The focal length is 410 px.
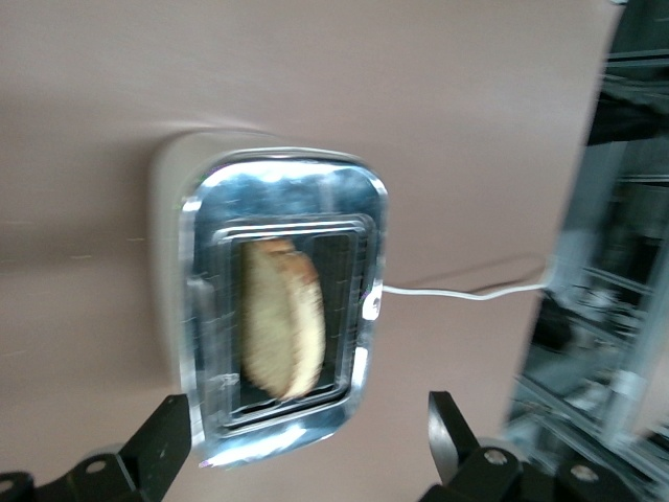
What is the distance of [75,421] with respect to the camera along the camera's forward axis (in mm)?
421

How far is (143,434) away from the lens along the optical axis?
12.0 cm

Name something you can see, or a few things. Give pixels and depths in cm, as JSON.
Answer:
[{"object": "toaster", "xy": [204, 314], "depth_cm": 26.1}, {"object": "bread", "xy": [280, 329], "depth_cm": 25.9}]

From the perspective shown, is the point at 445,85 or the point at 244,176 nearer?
the point at 244,176

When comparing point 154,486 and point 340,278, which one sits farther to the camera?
point 340,278

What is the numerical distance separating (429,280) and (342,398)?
0.30 metres

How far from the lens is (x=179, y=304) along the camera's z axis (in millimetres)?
256

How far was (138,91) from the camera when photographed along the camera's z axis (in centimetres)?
35.5

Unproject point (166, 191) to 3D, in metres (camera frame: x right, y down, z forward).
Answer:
(-0.127, -0.045, 0.300)

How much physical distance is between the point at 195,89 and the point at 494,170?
0.43 metres

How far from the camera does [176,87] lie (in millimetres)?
367

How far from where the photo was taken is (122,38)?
1.105ft

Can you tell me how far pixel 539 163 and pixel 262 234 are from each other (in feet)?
1.81

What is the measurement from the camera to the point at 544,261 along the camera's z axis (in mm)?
739

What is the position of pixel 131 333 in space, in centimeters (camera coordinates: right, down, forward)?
(-21.5, 8.4, 41.9)

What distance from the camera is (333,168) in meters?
0.28

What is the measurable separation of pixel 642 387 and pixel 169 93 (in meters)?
1.58

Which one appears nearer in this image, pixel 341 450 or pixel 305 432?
pixel 305 432
